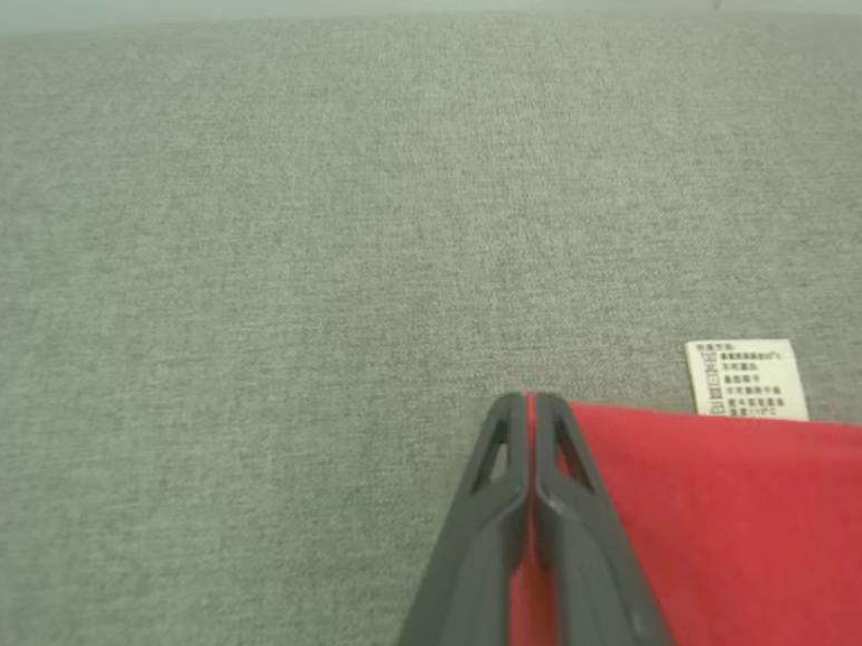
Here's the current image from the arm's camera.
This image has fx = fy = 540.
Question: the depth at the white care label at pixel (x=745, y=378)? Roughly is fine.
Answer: 5 in.

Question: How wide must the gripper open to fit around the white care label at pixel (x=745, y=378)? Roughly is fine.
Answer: 1 in.

